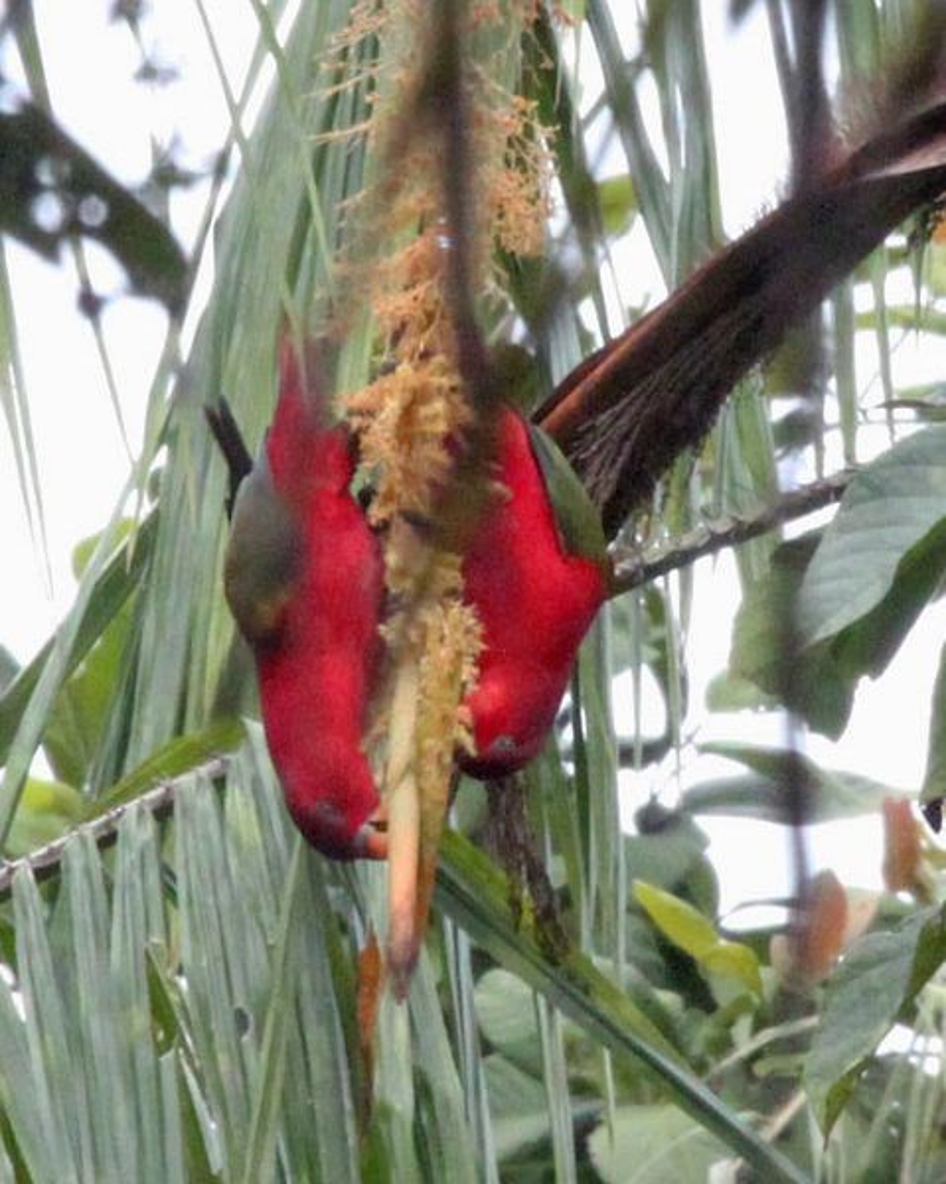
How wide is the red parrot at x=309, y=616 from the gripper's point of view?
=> 7 cm
